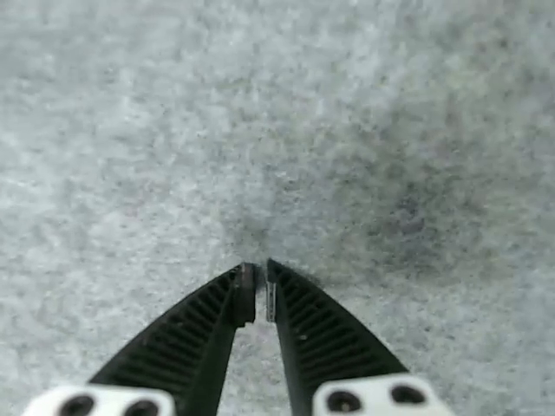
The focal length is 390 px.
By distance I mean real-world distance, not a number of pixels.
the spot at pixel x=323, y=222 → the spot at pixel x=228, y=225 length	29 mm
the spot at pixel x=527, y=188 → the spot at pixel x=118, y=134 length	116 mm
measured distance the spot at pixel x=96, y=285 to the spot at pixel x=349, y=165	94 mm
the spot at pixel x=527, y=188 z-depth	113 mm
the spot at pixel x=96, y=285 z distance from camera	136 mm
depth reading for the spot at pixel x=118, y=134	109 mm
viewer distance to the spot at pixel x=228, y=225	123 mm
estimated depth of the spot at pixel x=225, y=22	95 mm
